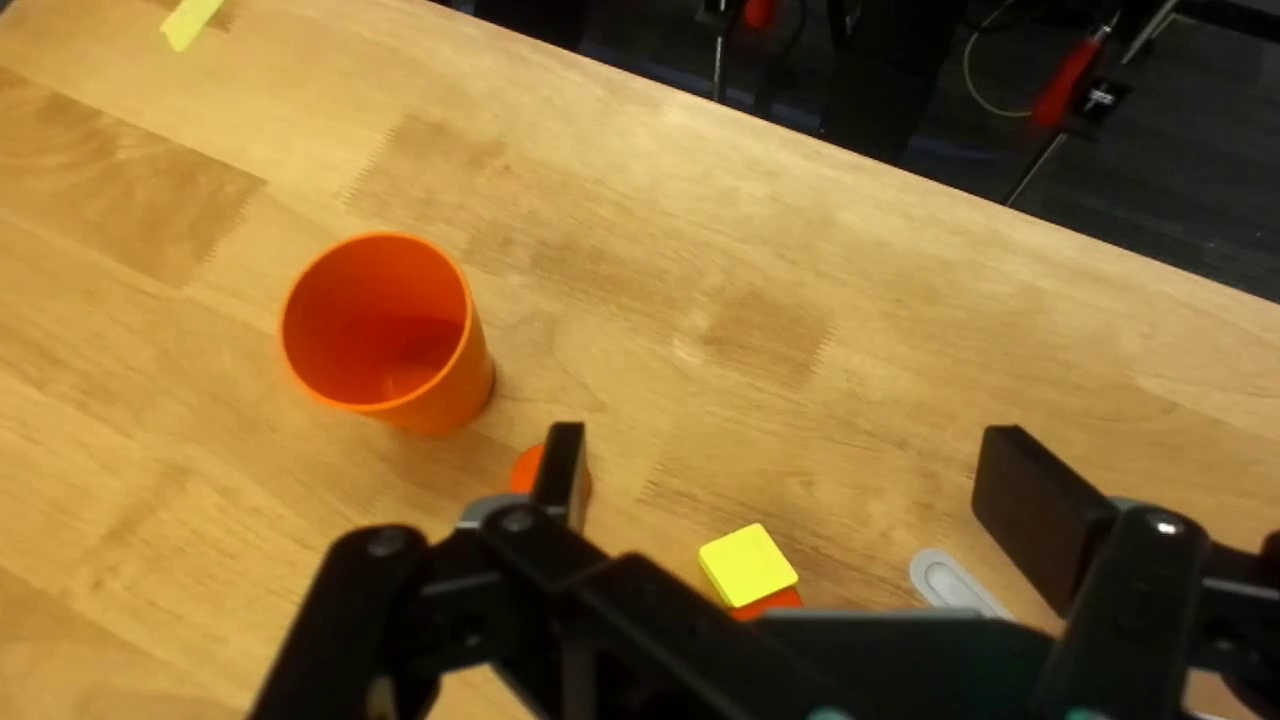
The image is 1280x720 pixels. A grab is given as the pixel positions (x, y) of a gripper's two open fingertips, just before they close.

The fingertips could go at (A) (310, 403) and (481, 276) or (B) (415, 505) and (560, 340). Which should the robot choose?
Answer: A

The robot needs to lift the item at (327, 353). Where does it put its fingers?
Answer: [[319, 417], [477, 272]]

